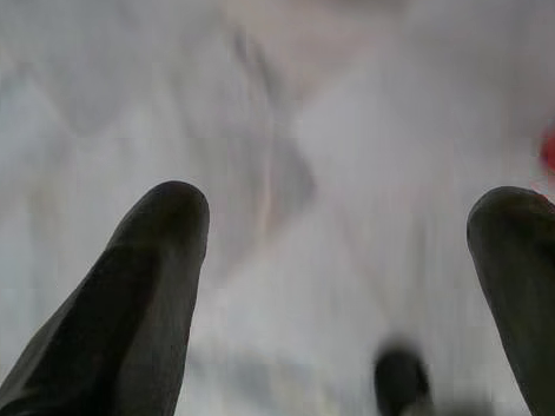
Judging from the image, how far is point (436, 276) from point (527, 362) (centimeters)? 59 cm
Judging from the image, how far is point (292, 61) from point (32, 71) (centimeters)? 48 cm
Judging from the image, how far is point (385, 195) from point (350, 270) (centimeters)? 12 cm
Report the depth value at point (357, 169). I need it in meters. 0.70 m
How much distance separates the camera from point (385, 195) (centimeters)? 68 cm
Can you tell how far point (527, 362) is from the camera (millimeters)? 80 mm
